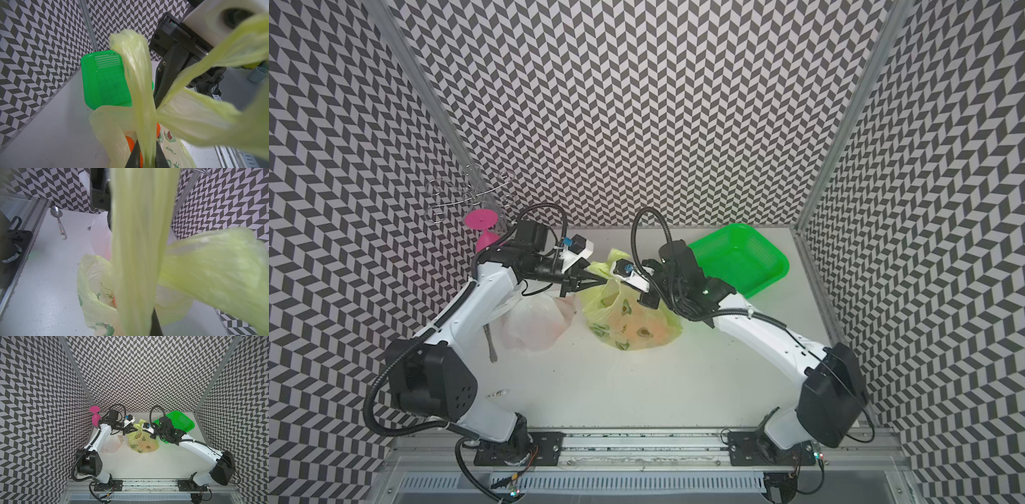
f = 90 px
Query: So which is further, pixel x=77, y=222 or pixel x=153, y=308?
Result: pixel x=77, y=222
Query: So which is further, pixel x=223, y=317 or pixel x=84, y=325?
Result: pixel x=223, y=317
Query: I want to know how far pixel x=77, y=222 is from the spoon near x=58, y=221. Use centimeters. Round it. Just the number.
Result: 7
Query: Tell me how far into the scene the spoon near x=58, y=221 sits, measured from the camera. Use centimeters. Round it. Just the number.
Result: 43
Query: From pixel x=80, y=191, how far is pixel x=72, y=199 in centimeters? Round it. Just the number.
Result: 6
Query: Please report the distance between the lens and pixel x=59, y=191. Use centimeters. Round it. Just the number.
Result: 45
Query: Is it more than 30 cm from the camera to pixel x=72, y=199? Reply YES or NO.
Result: YES
